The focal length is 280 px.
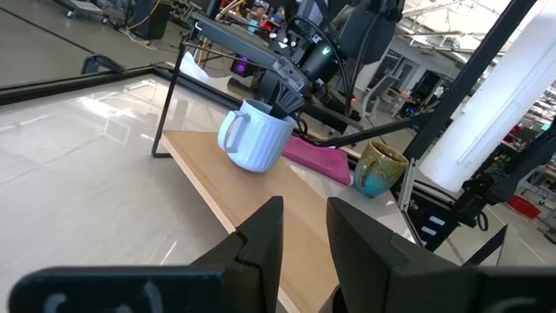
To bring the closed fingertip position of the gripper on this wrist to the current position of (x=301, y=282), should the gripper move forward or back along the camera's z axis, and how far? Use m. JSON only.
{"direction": "forward", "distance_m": 0.183}

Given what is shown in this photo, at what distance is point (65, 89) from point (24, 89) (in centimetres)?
7.5

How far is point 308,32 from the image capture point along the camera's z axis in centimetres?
38.9

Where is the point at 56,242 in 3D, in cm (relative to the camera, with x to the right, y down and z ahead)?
(-21.5, 8.0, 26.8)

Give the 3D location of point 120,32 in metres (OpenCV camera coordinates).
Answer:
(-2.233, -1.766, 3.884)

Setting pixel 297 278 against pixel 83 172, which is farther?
pixel 83 172

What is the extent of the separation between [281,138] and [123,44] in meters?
3.981

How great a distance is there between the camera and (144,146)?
45.9 cm

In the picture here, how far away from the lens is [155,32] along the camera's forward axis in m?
3.998

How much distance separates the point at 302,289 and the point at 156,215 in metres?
0.198

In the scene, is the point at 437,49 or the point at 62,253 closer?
the point at 62,253

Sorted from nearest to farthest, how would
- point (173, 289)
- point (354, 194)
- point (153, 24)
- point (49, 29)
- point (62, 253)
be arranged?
point (173, 289) → point (62, 253) → point (354, 194) → point (49, 29) → point (153, 24)

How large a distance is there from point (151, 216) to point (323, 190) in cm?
36.9

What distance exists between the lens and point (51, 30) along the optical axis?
2.909 meters

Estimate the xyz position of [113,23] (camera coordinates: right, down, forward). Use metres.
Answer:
(-2.310, -1.883, 3.848)

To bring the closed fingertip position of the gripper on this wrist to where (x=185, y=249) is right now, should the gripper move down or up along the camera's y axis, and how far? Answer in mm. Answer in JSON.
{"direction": "down", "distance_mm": 86}

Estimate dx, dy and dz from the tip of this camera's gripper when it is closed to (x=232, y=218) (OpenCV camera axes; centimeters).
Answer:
(-6.6, 5.0, 21.9)

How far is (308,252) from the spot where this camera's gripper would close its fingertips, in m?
0.246

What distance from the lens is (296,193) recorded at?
44.4cm

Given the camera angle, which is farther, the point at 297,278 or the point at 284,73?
the point at 284,73

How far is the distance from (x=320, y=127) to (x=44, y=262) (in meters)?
0.851

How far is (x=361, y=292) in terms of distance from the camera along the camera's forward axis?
7.2cm

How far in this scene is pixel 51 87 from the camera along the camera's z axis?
1.506ft

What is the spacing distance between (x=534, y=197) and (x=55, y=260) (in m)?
5.417

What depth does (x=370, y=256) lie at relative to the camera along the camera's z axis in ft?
0.218

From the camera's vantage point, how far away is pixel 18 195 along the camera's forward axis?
0.291 meters

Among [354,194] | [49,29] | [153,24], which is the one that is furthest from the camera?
[153,24]
